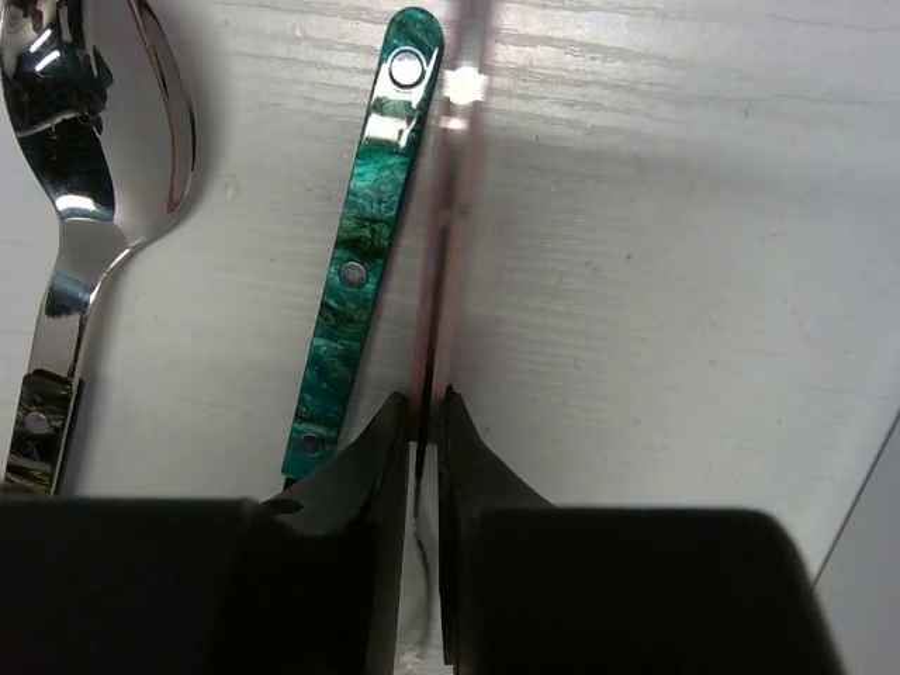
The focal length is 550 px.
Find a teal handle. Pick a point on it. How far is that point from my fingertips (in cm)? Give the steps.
Where the fingertips would meet: at (427, 407), depth ≈ 14.9 cm
Teal handle: at (414, 38), depth ≈ 11.4 cm
Forward = object depth - fingertip depth = 11.4 - 14.9 = -3.5 cm
Right of the fingertips ≈ -0.1 cm
Down from the fingertips ≈ -8.1 cm
Distance = √(forward² + right² + down²) = √((-3.5)² + (-0.1)² + (-8.1)²) = 8.8 cm
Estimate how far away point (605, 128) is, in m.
0.125
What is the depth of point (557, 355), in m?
0.144
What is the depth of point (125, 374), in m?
0.150
